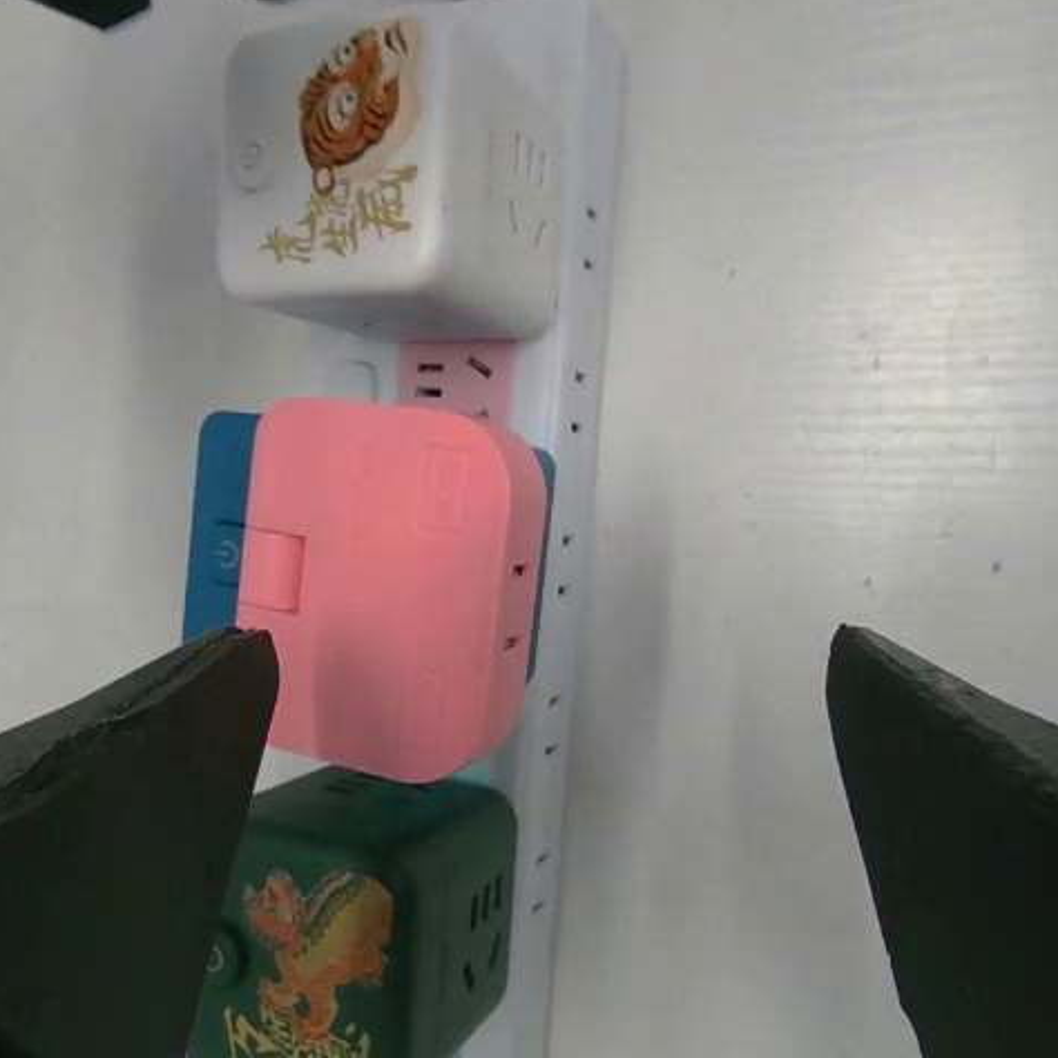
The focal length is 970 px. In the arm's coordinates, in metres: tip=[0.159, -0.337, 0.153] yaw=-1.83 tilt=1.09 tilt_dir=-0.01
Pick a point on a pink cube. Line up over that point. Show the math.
Pink cube: at (389, 590)
Going straight down, the gripper lands at: (733, 666)
Offset right in the picture: about -0.033 m
Offset up in the picture: about 0.011 m
Picture right, in the arm's axes = (cos(yaw), sin(yaw)) = (cos(-1.83), sin(-1.83)) = (-0.256, -0.967)
Picture up, in the arm's axes = (-sin(yaw), cos(yaw)) = (0.967, -0.256)
Move = offset right * picture right + offset up * picture up = -0.033 * (-0.256, -0.967) + 0.011 * (0.967, -0.256) = (0.019, 0.029) m
Goal = tip + move = (0.159, -0.337) + (0.019, 0.029) = (0.178, -0.308) m
Length of the move = sqrt(0.019^2 + 0.029^2) = 0.035 m
Lined up before the move (within 0.02 m)? 0.035 >= 0.02, so no
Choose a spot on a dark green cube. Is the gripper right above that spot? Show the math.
Dark green cube: at (367, 925)
Going straight down, the gripper lands at: (733, 666)
Offset right in the picture: about -0.053 m
Offset up in the picture: about -0.052 m
Picture right, in the arm's axes = (cos(yaw), sin(yaw)) = (cos(-1.83), sin(-1.83)) = (-0.256, -0.967)
Picture up, in the arm's axes = (-sin(yaw), cos(yaw)) = (0.967, -0.256)
Move = offset right * picture right + offset up * picture up = -0.053 * (-0.256, -0.967) + (-0.052) * (0.967, -0.256) = (-0.037, 0.065) m
Goal = tip + move = (0.159, -0.337) + (-0.037, 0.065) = (0.122, -0.272) m
Length of the move = sqrt((-0.037)^2 + 0.065^2) = 0.075 m
Lined up (within 0.02 m)? 0.075 >= 0.02, so no
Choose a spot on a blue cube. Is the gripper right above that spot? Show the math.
Blue cube: at (222, 534)
Going straight down, the gripper lands at: (733, 666)
Offset right in the picture: about -0.086 m
Offset up in the picture: about 0.026 m
Picture right, in the arm's axes = (cos(yaw), sin(yaw)) = (cos(-1.83), sin(-1.83)) = (-0.256, -0.967)
Picture up, in the arm's axes = (-sin(yaw), cos(yaw)) = (0.967, -0.256)
Move = offset right * picture right + offset up * picture up = -0.086 * (-0.256, -0.967) + 0.026 * (0.967, -0.256) = (0.047, 0.077) m
Goal = tip + move = (0.159, -0.337) + (0.047, 0.077) = (0.206, -0.260) m
Length of the move = sqrt(0.047^2 + 0.077^2) = 0.090 m
Lined up (within 0.02 m)? 0.090 >= 0.02, so no
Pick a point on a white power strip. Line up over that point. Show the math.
White power strip: at (579, 434)
Going straight down, the gripper lands at: (733, 666)
Offset right in the picture: about -0.034 m
Offset up in the picture: about 0.059 m
Picture right, in the arm's axes = (cos(yaw), sin(yaw)) = (cos(-1.83), sin(-1.83)) = (-0.256, -0.967)
Picture up, in the arm's axes = (-sin(yaw), cos(yaw)) = (0.967, -0.256)
Move = offset right * picture right + offset up * picture up = -0.034 * (-0.256, -0.967) + 0.059 * (0.967, -0.256) = (0.066, 0.018) m
Goal = tip + move = (0.159, -0.337) + (0.066, 0.018) = (0.225, -0.319) m
Length of the move = sqrt(0.066^2 + 0.018^2) = 0.068 m
Lined up before the move (within 0.02 m)? 0.068 >= 0.02, so no
